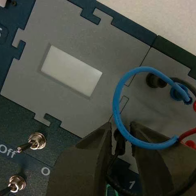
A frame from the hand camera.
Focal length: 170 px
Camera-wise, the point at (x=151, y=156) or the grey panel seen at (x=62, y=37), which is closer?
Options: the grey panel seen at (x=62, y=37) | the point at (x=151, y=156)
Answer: the point at (x=151, y=156)
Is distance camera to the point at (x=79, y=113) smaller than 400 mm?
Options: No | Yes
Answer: Yes
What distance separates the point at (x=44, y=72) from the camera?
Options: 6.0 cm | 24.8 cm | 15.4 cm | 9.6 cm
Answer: 15.4 cm
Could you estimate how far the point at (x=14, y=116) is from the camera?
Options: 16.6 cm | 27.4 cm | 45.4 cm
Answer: 16.6 cm
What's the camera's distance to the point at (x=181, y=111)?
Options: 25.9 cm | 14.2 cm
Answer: 14.2 cm
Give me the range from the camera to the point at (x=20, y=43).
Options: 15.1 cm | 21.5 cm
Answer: 15.1 cm
